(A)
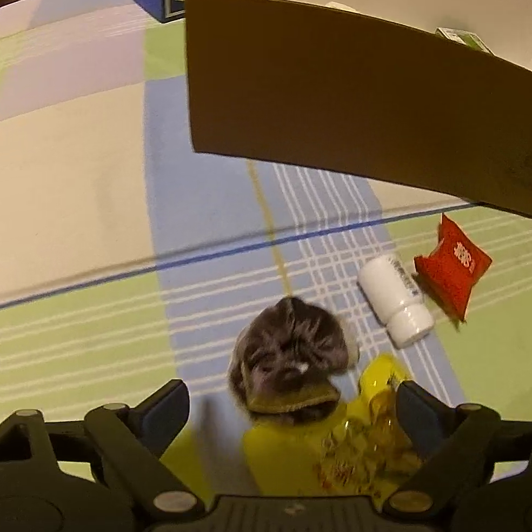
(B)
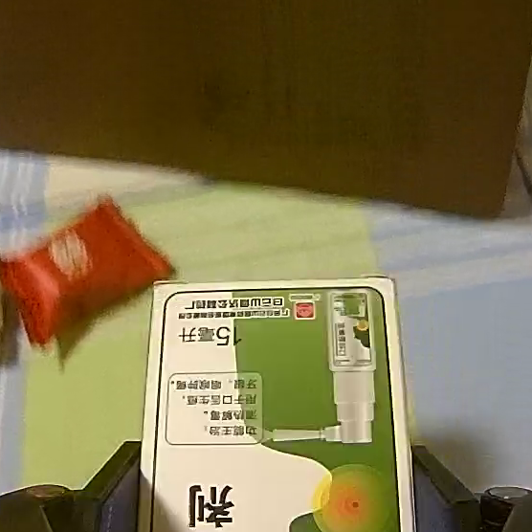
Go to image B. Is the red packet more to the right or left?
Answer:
Left
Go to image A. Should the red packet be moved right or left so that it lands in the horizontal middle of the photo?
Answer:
Left
